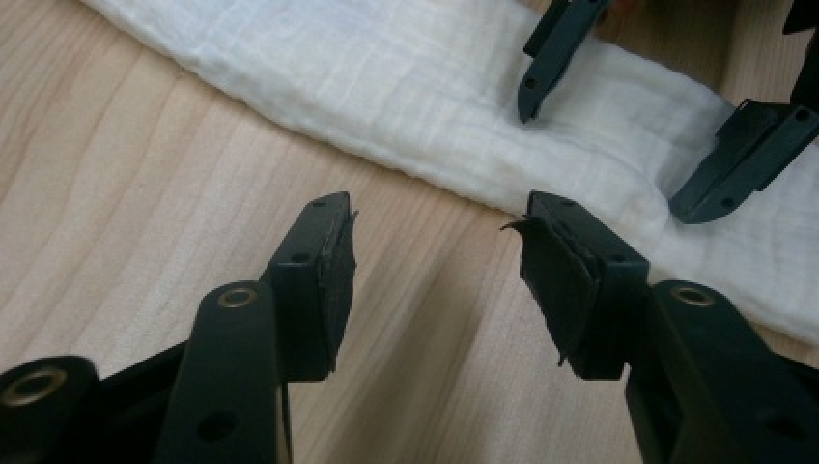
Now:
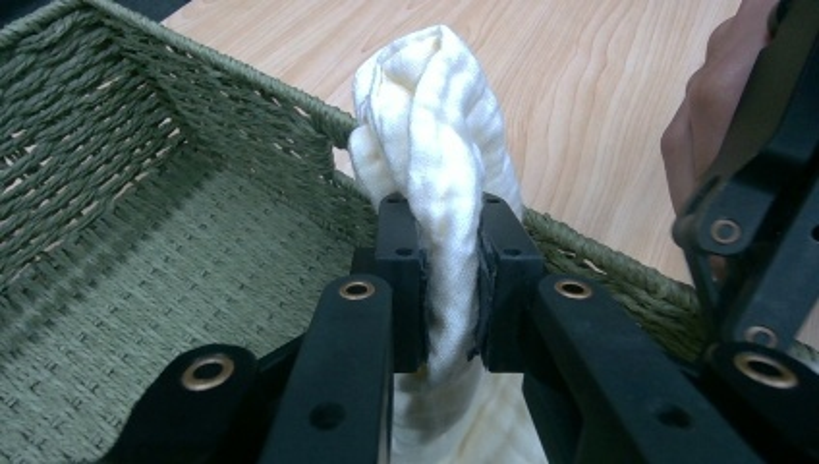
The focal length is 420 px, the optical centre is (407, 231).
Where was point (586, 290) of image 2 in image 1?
on the gripper
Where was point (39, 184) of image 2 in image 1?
out of view
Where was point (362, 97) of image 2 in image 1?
out of view
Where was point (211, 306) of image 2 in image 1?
out of view
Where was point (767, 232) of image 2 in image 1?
moved
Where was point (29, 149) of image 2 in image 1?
out of view
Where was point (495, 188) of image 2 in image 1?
moved
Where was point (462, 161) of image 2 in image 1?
moved
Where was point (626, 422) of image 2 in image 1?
on the gripper
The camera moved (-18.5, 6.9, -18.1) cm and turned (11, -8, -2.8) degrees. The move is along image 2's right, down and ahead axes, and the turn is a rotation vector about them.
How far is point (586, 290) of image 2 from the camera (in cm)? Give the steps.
Same point in image 1: it moves with the camera, so can't triangulate
Depth ~ 7.5 cm
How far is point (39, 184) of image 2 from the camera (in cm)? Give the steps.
Same point in image 1: out of view, so can't triangulate
Depth ~ 23.3 cm
